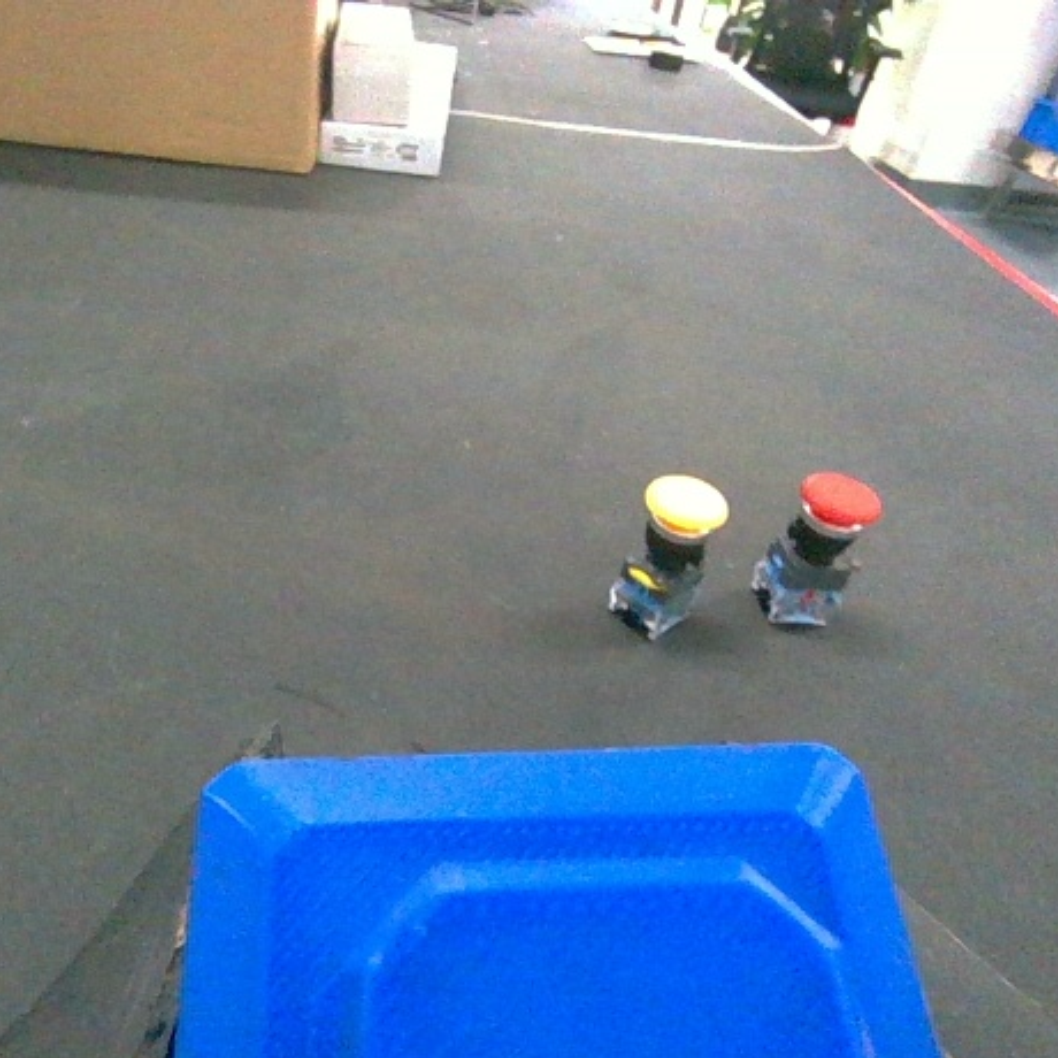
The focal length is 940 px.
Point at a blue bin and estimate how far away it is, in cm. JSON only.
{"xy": [663, 925], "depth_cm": 6.1}
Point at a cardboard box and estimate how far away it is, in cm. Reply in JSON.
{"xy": [408, 148], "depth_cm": 105.7}
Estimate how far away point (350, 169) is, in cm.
106.7
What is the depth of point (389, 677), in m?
0.45
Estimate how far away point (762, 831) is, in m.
0.07
